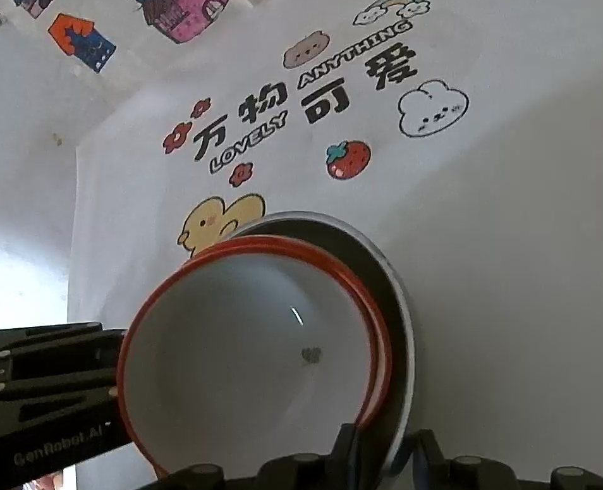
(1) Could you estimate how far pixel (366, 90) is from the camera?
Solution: Pixel (366, 90) sits about 288 mm away.
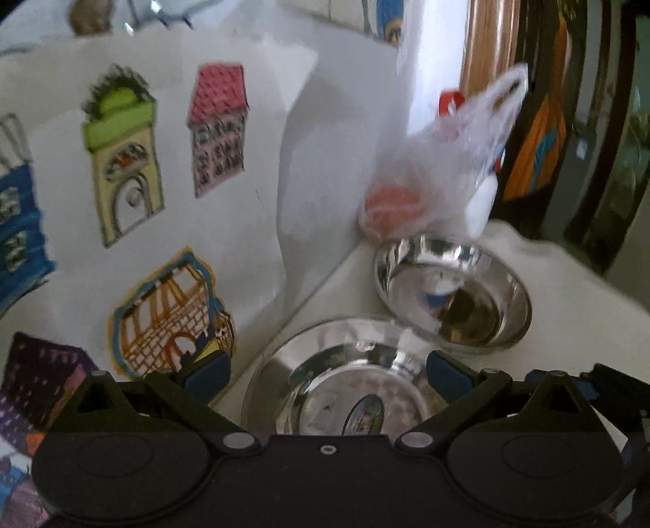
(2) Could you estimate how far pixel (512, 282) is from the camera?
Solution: Pixel (512, 282) sits about 289 mm away.
